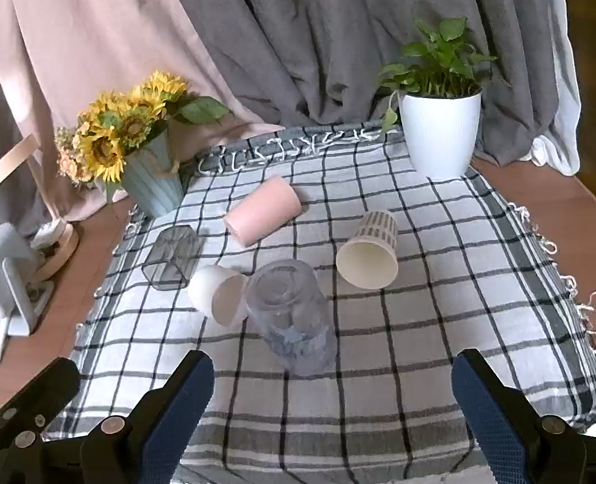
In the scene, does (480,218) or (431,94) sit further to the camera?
(431,94)

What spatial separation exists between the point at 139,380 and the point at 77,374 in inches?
12.00

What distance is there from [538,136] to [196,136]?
2.296 feet

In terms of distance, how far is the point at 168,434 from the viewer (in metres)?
0.079

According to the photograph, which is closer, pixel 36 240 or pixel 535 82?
pixel 535 82

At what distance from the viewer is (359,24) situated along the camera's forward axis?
1.690 feet

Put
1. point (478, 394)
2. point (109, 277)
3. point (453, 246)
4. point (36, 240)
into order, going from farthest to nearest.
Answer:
point (36, 240) → point (109, 277) → point (453, 246) → point (478, 394)

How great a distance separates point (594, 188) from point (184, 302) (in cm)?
71.0

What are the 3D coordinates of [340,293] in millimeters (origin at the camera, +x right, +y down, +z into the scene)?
(52, 64, 423)

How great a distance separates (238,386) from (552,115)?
0.660 m

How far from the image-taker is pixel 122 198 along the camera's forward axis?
81.8cm

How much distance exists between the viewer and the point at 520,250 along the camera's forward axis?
1.293 feet

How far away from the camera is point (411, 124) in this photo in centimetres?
51.2

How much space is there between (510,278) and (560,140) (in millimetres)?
350

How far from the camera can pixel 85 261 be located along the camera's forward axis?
2.115 ft

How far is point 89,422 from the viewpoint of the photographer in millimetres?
351

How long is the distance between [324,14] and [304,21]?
0.068 metres

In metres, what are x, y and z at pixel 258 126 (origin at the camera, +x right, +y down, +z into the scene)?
(-0.093, -0.263, 0.755)

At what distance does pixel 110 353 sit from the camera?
432mm

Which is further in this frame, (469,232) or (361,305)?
(469,232)

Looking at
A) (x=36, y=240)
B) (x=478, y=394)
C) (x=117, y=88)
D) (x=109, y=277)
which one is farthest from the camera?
(x=36, y=240)

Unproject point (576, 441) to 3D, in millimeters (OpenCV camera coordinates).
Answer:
(66, 48, 52)

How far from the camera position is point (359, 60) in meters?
0.561
